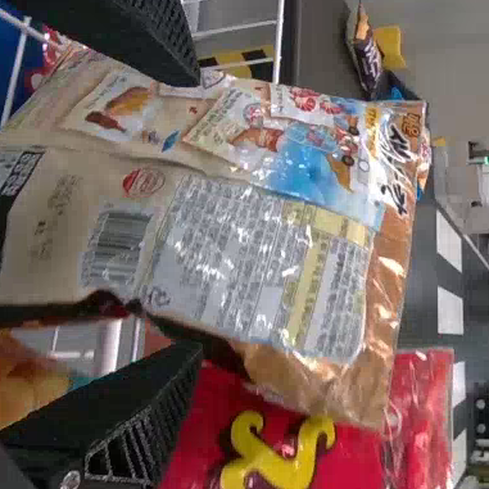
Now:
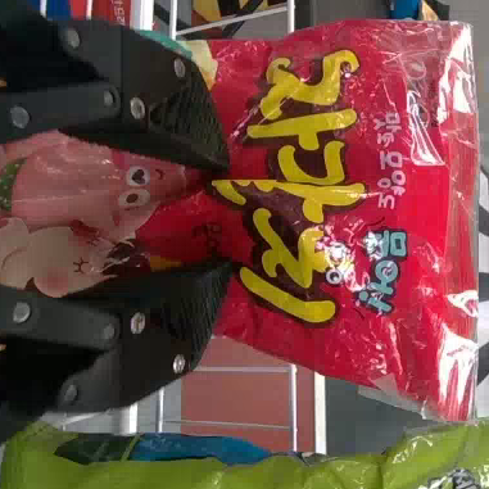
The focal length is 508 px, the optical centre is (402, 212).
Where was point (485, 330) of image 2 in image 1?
[455, 392]
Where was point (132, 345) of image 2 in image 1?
on the gripper
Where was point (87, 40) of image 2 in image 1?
out of view
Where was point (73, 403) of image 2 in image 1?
on the gripper
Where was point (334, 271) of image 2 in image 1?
out of view
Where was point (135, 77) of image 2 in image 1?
moved
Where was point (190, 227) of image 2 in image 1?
out of view
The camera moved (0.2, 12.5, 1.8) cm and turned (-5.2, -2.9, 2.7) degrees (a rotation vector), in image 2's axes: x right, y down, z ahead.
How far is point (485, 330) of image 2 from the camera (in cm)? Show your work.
Same point in image 1: (455, 392)
Lens distortion: small
Without the rotation = (455, 392) rotated by (5.2, 2.9, -2.7) degrees = (487, 339)
Parallax in y = 339 - 330 = 9 px, too small to triangulate
Depth ≈ 599.0 cm
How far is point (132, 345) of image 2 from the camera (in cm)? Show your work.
Same point in image 1: it moves with the camera, so can't triangulate
Depth ≈ 11.8 cm
